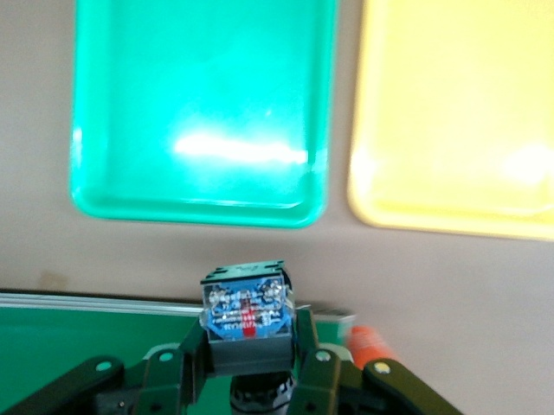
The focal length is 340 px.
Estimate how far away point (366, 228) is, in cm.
36.8
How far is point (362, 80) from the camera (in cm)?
33.7
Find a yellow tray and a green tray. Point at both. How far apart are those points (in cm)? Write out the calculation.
Yellow tray: pixel (453, 143), depth ≈ 36.9 cm
Green tray: pixel (202, 97), depth ≈ 35.3 cm
Difference in the image plane ≈ 27.7 cm
Depth difference = 36.9 - 35.3 = 1.6 cm
Total distance = √(difference in the image plane² + depth difference²) = √(27.7² + 1.6²) = 27.7 cm
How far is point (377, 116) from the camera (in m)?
0.362
